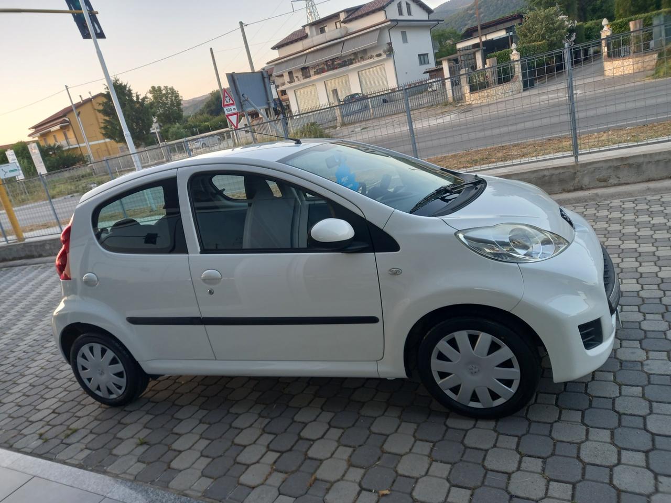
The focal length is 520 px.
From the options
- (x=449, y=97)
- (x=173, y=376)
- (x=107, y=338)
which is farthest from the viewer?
(x=449, y=97)

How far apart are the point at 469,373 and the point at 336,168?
1518 mm

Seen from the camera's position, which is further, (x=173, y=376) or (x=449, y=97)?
(x=449, y=97)

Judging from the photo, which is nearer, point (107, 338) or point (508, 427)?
point (508, 427)

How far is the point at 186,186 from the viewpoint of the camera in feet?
11.4

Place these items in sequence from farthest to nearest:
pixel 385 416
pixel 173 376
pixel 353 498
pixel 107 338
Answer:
1. pixel 173 376
2. pixel 107 338
3. pixel 385 416
4. pixel 353 498

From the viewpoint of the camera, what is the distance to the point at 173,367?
372 centimetres

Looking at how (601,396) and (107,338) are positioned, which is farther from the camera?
(107,338)

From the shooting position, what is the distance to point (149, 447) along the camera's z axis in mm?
3525

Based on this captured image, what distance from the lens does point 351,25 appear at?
189ft

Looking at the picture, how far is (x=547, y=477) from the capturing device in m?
2.50

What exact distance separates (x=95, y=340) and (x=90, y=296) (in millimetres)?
356

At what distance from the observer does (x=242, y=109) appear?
1245 cm

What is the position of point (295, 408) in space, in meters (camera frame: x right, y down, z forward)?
(-0.27, 1.08, 3.60)

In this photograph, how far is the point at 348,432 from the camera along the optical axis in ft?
10.5

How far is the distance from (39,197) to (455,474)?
39.3 ft

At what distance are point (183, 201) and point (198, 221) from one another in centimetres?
18

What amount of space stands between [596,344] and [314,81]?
59959 millimetres

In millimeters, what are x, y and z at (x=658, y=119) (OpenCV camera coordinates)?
(4238, -1731, 6887)

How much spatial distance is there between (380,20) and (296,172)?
55.7m

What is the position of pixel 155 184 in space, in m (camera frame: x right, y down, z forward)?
(-1.23, -0.46, 3.59)

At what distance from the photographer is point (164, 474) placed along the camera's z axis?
319 centimetres

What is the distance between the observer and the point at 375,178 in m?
3.44
